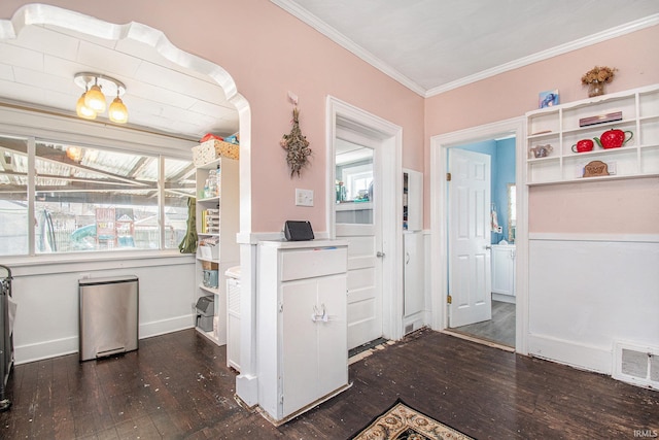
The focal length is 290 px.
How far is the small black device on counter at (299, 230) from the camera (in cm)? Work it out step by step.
Edges: (283, 231), (313, 231)
Physical size ~ 20.7 cm
Size in pixels = 313 - 283 = 30 px
Depth = focal length * physical size / size in pixels = 290 * 20.7 / 30 = 200.1 cm
